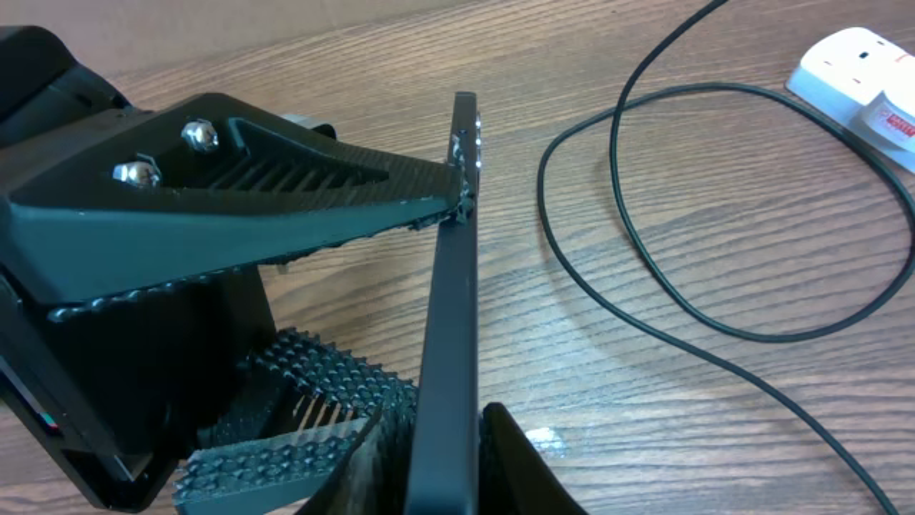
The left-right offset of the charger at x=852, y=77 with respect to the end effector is 27 centimeters to the right.
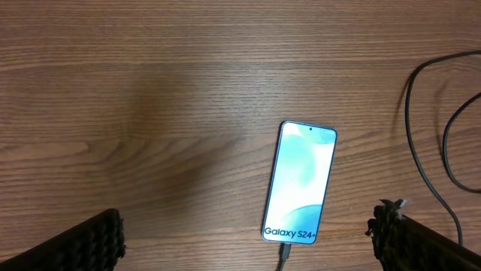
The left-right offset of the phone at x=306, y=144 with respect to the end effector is 8 centimeters to the right.
